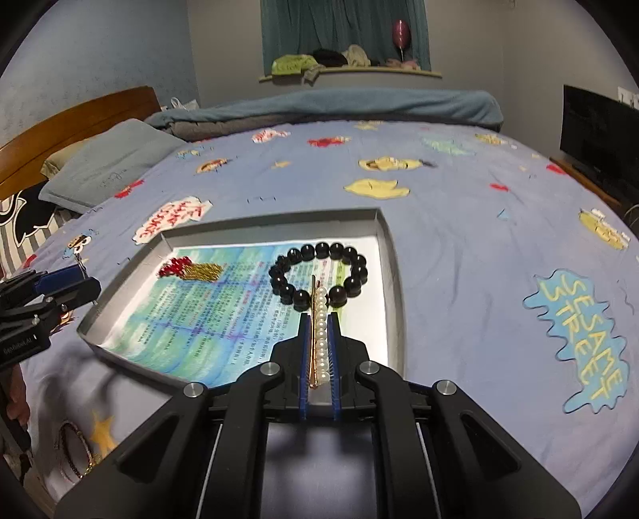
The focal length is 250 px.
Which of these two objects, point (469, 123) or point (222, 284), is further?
point (469, 123)

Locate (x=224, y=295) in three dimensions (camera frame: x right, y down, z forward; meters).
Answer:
(-0.088, 0.033, 0.224)

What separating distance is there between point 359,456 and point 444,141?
745 mm

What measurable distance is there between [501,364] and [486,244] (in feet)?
0.481

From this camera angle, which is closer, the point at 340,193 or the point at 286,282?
the point at 286,282

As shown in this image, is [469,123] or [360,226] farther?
[469,123]

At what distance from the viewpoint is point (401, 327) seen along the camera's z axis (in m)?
0.133

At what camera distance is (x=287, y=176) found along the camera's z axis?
46.0cm

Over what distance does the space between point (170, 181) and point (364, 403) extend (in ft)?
2.416

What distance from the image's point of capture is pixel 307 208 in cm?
33.5

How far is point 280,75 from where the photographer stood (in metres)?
1.715

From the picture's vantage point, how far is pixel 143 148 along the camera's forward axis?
818 mm

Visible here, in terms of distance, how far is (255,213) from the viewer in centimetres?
34.8

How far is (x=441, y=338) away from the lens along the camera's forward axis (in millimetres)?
153

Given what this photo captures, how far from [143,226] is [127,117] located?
137.9 centimetres

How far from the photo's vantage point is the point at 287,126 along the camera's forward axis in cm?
93.8

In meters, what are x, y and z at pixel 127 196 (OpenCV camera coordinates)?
(-0.556, -0.192, 0.545)
